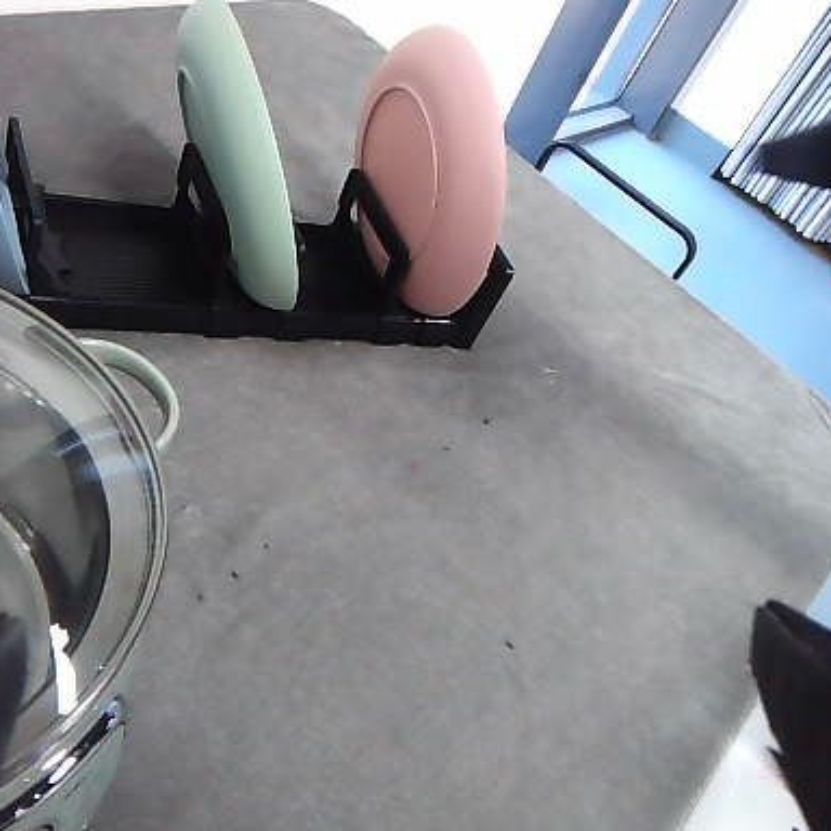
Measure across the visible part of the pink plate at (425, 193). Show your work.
Physical span ≈ 19.4 cm
Opposite edges: (423, 29), (441, 314)
Span in pixels = √((441 - 423)² + (314 - 29)²) = 286 px
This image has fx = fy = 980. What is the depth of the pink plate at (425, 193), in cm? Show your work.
Depth = focal length × physical span / span in pixels = 980 × 19.4 / 286 = 66.5 cm
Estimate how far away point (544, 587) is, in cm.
61.9
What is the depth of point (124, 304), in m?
0.618
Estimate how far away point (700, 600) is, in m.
0.670
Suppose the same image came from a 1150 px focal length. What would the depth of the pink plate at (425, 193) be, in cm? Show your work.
Depth = focal length × physical span / span in pixels = 1150 × 19.4 / 286 = 78.0 cm
